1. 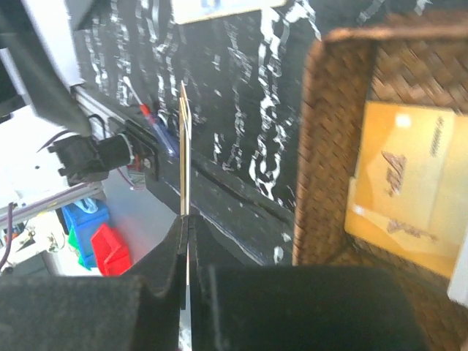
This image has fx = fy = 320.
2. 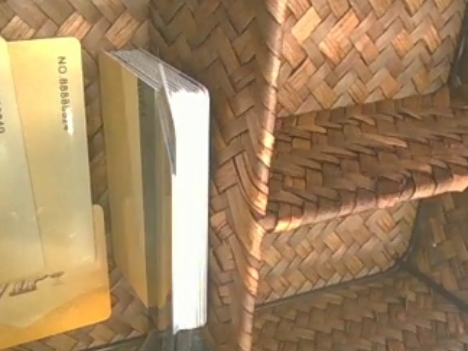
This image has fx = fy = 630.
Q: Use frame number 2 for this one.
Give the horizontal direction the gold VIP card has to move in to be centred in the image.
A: right
